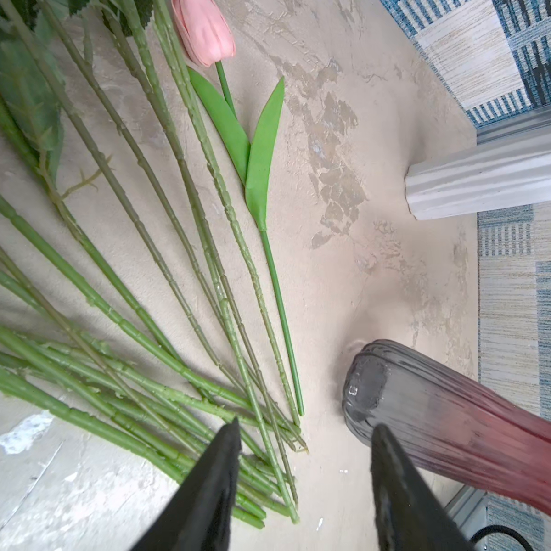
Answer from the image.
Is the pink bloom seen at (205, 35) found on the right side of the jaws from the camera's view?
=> no
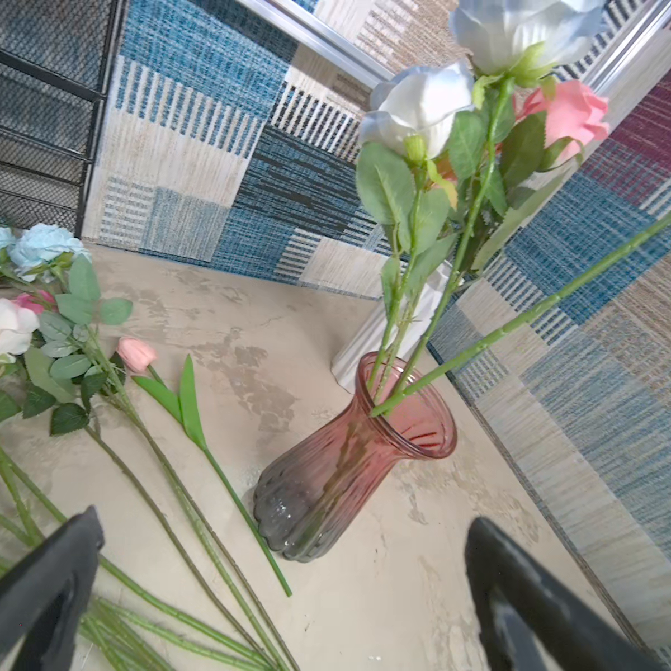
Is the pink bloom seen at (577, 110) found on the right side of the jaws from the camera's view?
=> yes
